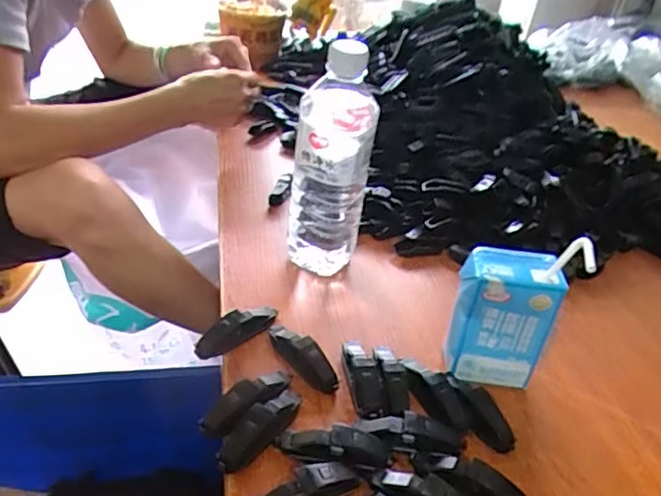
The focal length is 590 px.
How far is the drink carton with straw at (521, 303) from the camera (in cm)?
45.1
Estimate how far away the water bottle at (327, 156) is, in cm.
53.4
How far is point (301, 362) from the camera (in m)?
0.449
